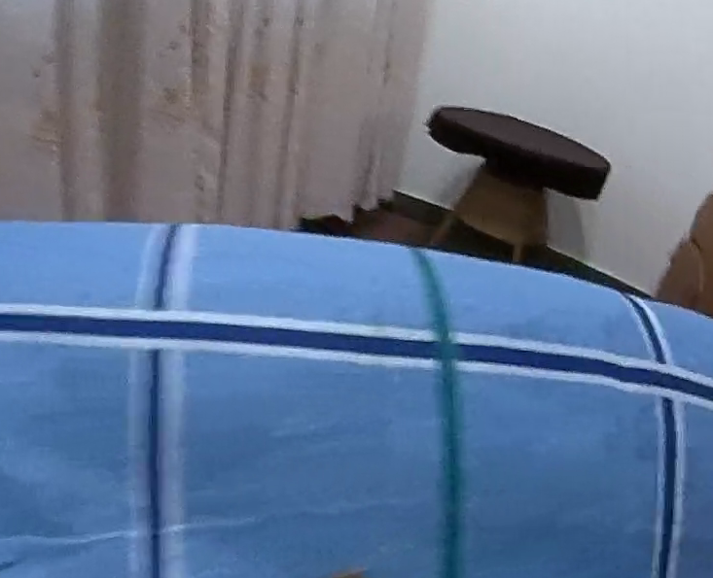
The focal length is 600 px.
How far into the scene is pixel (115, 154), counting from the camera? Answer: 110cm.
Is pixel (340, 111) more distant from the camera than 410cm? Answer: No.
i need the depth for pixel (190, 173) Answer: 118cm.
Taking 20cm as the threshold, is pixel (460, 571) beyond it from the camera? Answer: No.
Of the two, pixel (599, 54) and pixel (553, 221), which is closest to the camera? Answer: Pixel (599, 54).
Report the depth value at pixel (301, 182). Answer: 189cm.
